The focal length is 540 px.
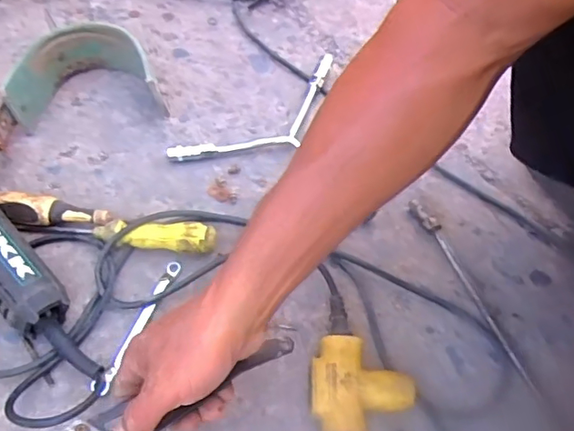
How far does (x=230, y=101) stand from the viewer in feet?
2.165

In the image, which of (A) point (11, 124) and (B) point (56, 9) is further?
(B) point (56, 9)

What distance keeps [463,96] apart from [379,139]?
0.060 meters

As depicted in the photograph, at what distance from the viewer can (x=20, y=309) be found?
0.452 meters

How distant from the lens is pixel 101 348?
0.485 meters

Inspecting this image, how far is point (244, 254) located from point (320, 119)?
0.101 m

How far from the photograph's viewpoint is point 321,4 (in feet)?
2.528

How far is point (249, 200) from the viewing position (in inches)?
22.97

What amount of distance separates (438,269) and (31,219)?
41.3 centimetres

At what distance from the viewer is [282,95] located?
0.671 meters

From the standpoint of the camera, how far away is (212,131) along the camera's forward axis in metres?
0.632

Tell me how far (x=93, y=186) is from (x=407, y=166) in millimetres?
364

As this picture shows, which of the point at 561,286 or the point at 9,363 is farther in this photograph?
the point at 561,286

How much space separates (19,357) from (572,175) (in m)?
0.539

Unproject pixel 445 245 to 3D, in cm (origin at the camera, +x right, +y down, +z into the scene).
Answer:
(16.3, 3.1, 54.9)

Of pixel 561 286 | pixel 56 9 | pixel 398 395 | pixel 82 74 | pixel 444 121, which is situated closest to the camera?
pixel 444 121

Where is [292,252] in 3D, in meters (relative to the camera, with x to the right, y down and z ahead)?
(0.004, 0.024, 0.353)

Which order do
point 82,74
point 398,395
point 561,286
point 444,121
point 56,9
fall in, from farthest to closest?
point 56,9 > point 82,74 > point 561,286 > point 398,395 > point 444,121

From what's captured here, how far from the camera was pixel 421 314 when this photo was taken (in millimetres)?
514

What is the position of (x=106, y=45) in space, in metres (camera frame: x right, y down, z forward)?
(-0.212, -0.199, 0.640)

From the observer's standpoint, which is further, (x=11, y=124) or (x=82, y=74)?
(x=82, y=74)

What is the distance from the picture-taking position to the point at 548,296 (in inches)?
20.92

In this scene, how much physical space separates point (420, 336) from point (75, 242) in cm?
35.1
